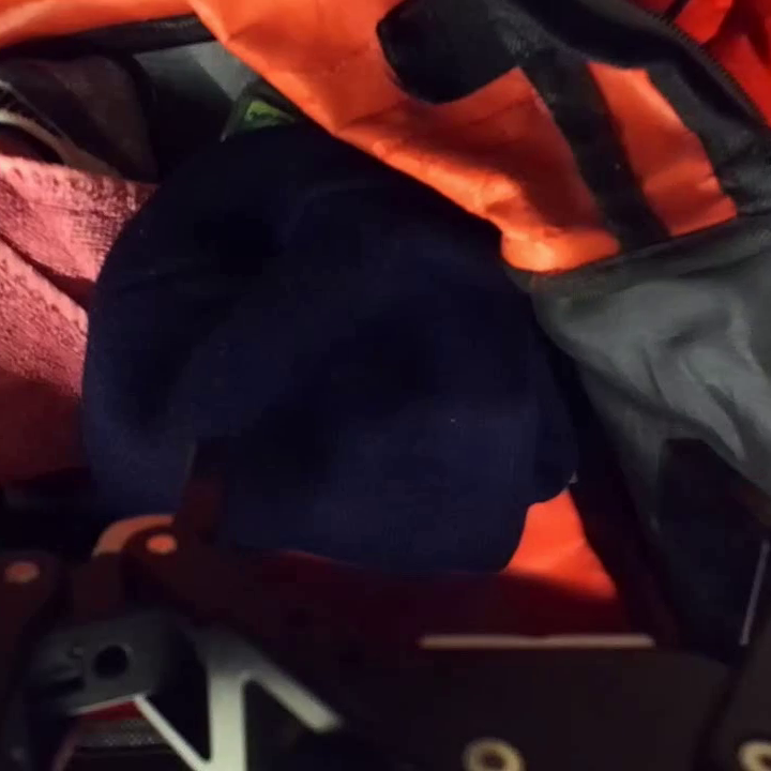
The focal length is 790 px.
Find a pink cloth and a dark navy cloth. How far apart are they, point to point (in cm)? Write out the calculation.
Pink cloth: pixel (18, 223), depth ≈ 27.1 cm
Dark navy cloth: pixel (318, 341), depth ≈ 24.8 cm
Difference in the image plane ≈ 11.1 cm
Depth difference = 27.1 − 24.8 = 2.3 cm
Total distance = √(difference in the image plane² + depth difference²) = √(11.1² + 2.3²) = 11.3 cm
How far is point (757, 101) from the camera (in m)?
0.231
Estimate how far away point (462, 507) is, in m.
0.283
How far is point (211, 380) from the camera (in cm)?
24.3
